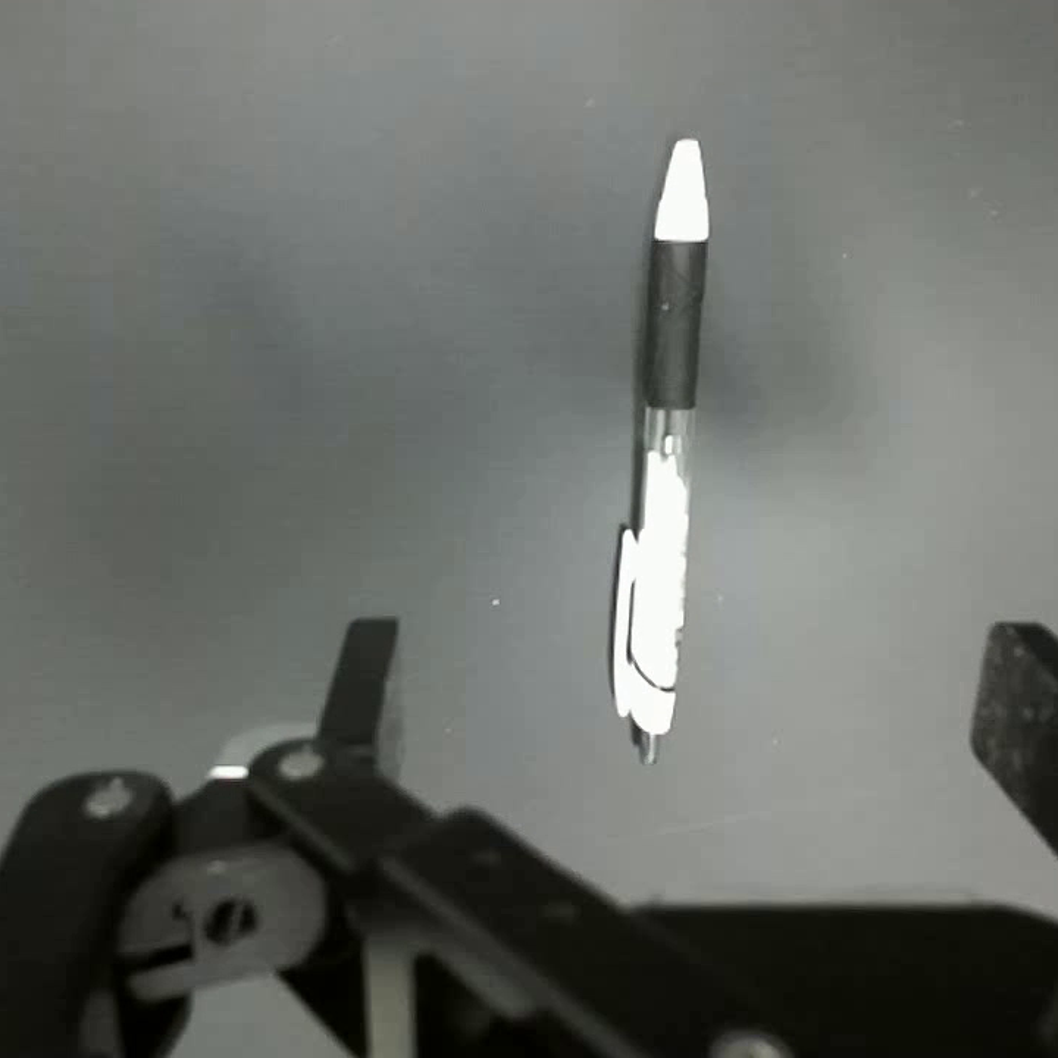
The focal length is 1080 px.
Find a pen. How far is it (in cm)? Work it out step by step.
Position in the image: (648, 589)
Edges: (639, 752), (683, 139)
Apparent span = √((683 - 639)² + (752 - 139)²) = 615 px
Physical span ≈ 14.0 cm
Depth = focal length · physical span / apparent span = 1080 · 14.0 / 615 = 24.6 cm
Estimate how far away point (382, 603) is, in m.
0.25
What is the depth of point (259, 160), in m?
0.22
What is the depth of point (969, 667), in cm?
25.6
